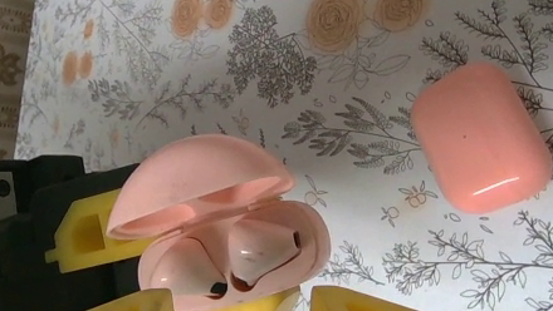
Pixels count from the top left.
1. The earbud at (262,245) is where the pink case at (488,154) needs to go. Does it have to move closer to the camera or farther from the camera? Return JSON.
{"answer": "closer"}
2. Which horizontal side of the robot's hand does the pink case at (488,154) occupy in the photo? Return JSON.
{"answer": "right"}
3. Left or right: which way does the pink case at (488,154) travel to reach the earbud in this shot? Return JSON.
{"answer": "left"}
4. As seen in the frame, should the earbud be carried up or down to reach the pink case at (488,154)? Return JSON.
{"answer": "up"}
